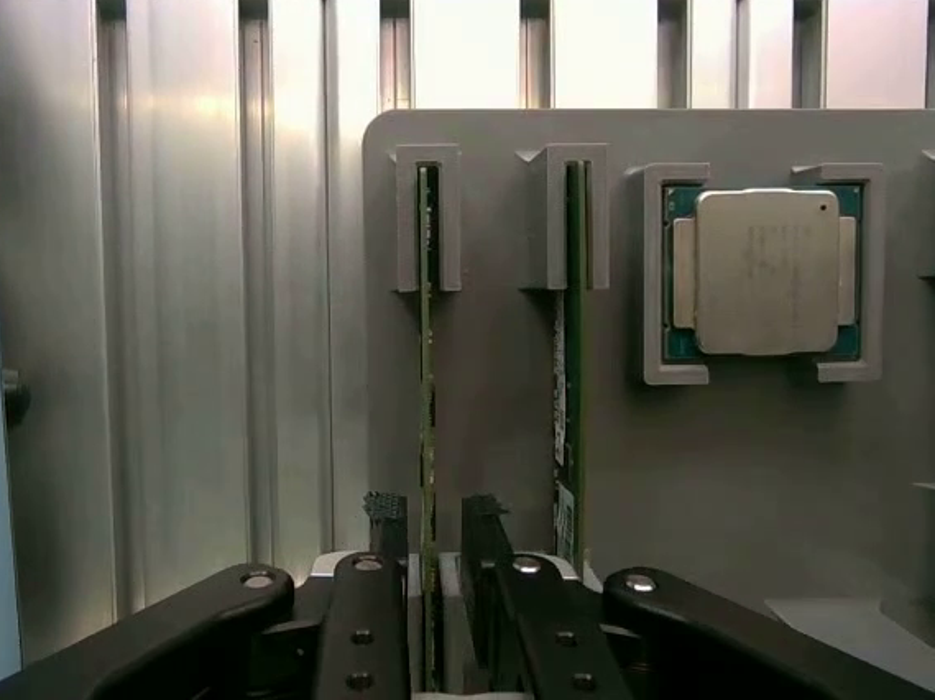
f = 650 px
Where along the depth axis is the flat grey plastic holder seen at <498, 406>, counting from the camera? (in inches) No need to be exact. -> 7 inches
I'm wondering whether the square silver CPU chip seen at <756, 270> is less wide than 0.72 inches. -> nope
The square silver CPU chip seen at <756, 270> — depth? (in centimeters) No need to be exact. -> 17 centimeters
